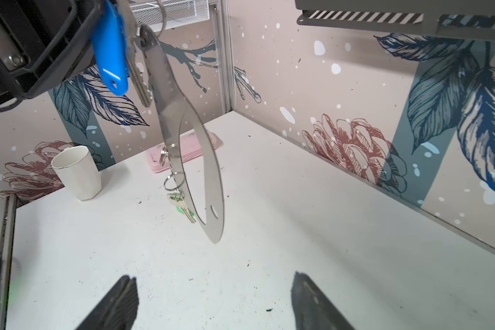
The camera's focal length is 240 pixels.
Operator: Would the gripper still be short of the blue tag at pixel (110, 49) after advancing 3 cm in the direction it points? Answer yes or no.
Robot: Yes
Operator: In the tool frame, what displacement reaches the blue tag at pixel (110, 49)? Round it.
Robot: Left by 0.05 m, up by 0.08 m, forward by 0.06 m
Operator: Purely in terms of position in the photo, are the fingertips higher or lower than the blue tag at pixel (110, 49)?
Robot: Lower
